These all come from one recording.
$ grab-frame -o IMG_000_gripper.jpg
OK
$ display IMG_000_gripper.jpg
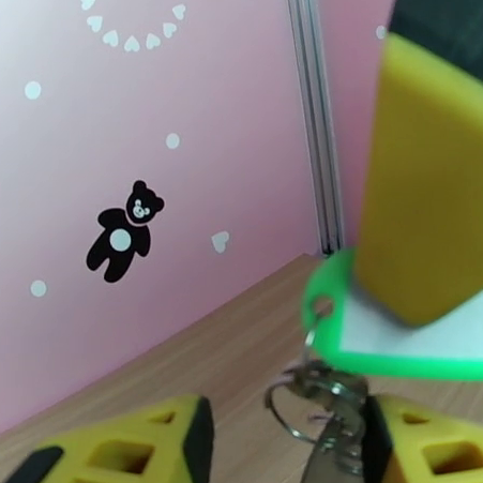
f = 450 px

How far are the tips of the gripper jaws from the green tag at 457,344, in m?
0.042 m.
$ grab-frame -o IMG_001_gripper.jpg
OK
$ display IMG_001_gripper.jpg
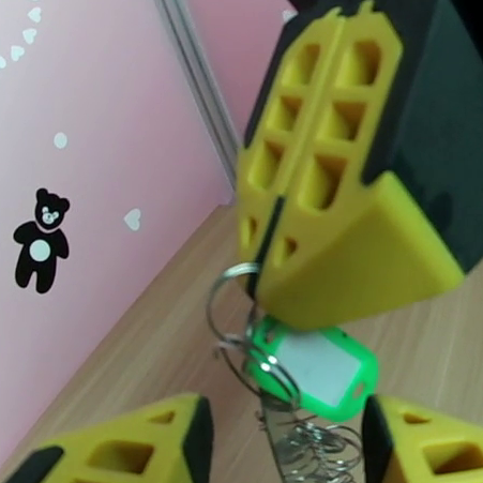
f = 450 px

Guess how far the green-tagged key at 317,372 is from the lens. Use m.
0.100 m.
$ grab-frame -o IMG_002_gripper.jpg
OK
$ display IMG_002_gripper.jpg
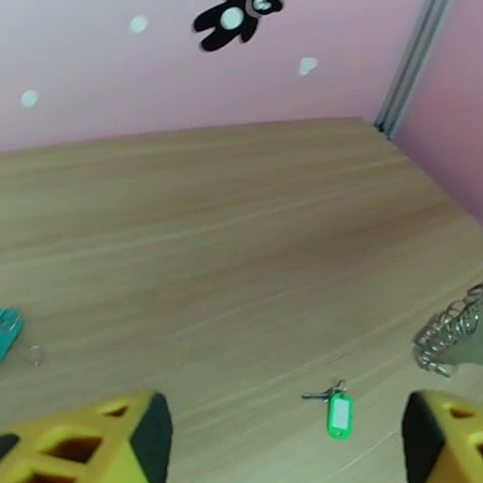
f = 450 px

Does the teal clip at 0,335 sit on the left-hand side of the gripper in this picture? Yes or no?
Yes.
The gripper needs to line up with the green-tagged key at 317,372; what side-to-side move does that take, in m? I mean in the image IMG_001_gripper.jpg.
Right: 0.005 m.
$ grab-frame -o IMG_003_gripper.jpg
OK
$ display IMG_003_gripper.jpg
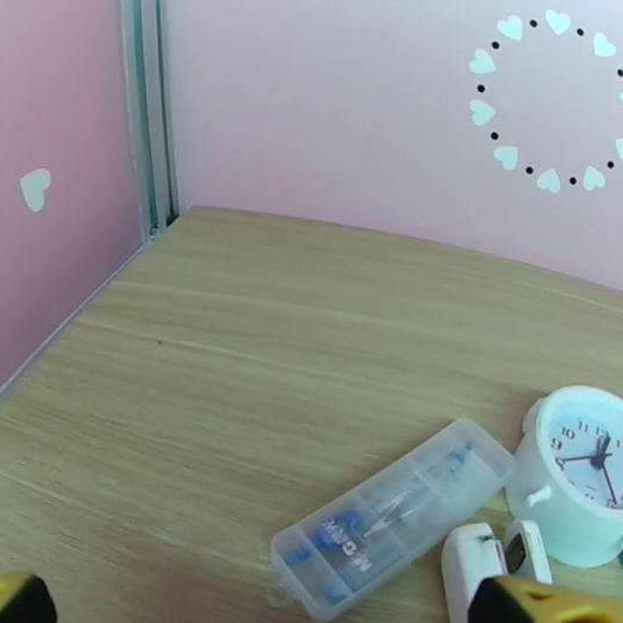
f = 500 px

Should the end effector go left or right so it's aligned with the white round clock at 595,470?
Right.
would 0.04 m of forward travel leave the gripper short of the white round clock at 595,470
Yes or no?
Yes.
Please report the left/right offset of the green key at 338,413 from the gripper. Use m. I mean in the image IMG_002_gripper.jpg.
Right: 0.047 m.
